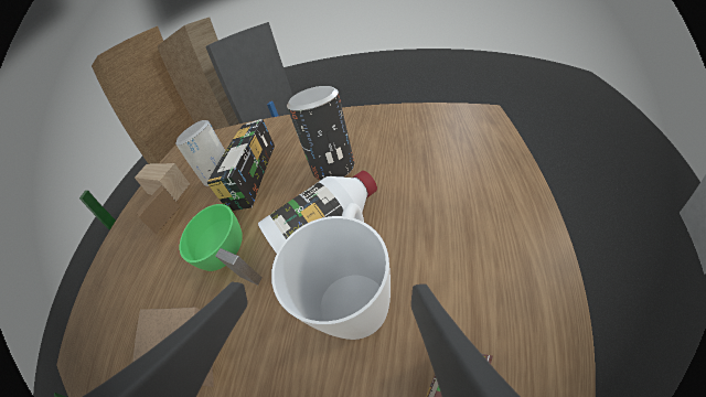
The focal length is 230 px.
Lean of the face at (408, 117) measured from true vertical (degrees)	90°
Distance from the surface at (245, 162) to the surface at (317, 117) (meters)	0.14m
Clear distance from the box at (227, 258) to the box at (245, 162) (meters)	0.10m
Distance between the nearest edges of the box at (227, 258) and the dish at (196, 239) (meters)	0.02m
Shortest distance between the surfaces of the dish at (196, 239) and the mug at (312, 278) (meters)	0.13m
